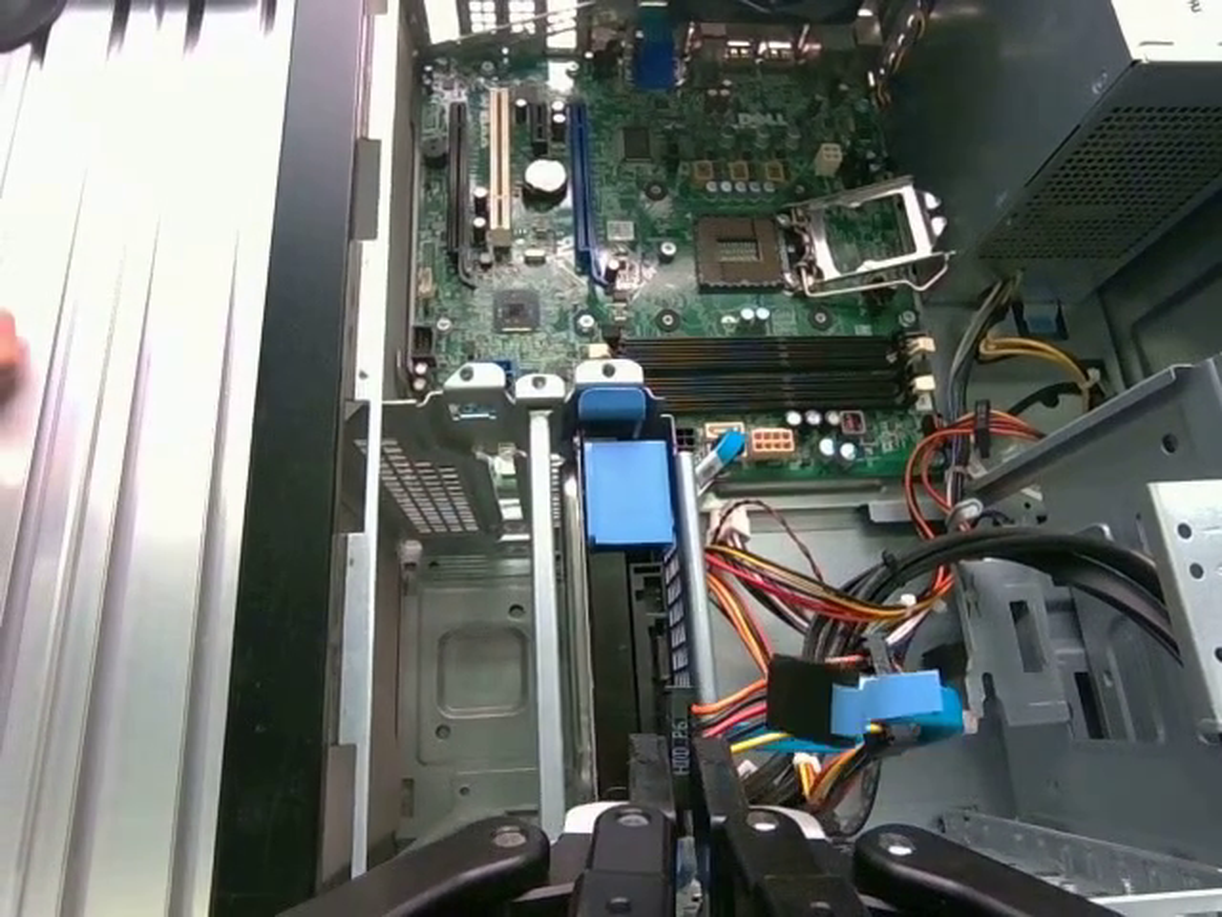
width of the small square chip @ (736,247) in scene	42 mm
